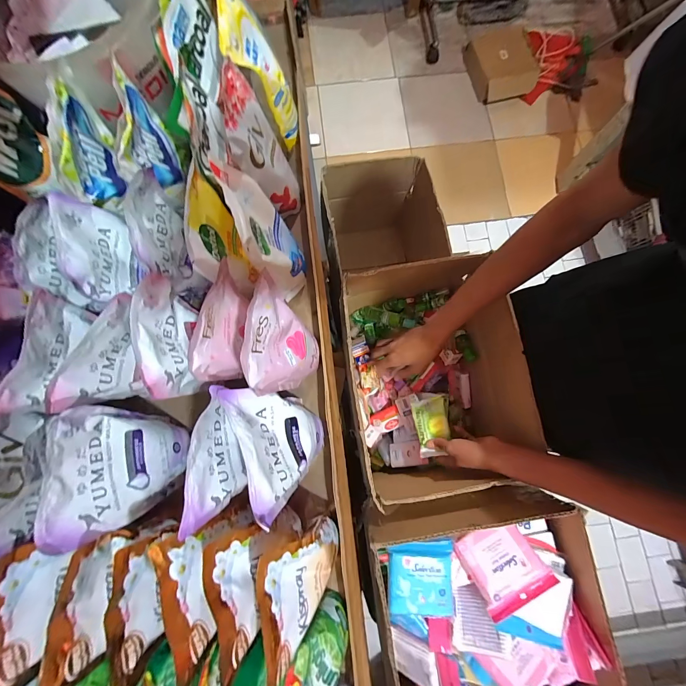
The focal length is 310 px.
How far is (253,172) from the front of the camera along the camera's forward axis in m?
0.413

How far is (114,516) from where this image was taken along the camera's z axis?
33.3 cm

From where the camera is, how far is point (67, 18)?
475 mm

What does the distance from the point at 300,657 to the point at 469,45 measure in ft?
7.382

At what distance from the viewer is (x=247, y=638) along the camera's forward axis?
0.939 feet

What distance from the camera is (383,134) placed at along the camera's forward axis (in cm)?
170.5

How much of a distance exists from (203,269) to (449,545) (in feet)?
1.688

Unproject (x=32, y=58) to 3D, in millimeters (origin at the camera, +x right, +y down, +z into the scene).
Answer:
(-465, -425, 467)

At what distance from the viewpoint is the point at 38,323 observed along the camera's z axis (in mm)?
327

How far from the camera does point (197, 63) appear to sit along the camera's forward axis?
1.414 feet

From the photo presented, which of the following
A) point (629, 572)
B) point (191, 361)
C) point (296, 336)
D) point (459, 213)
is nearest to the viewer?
point (191, 361)

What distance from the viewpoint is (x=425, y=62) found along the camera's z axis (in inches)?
60.17

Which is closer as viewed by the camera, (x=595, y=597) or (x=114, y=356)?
(x=114, y=356)

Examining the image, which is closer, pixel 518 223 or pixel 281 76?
pixel 281 76

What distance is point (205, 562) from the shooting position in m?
0.279

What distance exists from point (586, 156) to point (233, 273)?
153.8cm

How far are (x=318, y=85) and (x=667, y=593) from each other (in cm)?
252.5

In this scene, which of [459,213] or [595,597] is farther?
[459,213]

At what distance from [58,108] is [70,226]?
127 millimetres

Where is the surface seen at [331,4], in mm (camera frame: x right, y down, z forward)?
(-64, -1824, 1679)

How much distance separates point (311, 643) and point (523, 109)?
6.600 feet

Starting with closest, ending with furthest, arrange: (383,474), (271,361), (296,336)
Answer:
(271,361), (296,336), (383,474)

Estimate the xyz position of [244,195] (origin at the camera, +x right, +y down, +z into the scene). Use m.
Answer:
(-0.122, -0.183, 0.387)
